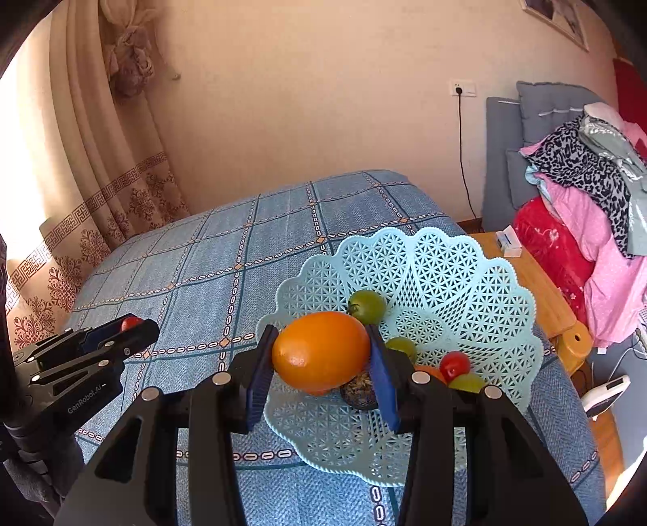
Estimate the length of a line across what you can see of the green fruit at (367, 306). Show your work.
Real size ≈ 3.4 cm
Edge pixels: (351, 295), (383, 317)
Size in pixels = √((383 − 351)² + (317 − 295)²) = 39 px
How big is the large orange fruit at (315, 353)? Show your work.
Real size ≈ 4.2 cm
Edge pixels: (277, 372), (365, 329)
Size in pixels = √((365 − 277)² + (372 − 329)²) = 98 px
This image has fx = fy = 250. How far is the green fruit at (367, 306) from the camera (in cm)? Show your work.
Depth = focal length × real size / size in pixels = 250 × 3.4 / 39 = 21.8 cm
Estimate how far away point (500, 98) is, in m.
0.851
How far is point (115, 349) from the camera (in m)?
0.107
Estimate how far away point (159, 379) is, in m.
0.221
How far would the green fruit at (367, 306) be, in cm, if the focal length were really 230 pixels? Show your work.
Depth = focal length × real size / size in pixels = 230 × 3.4 / 39 = 20.1 cm
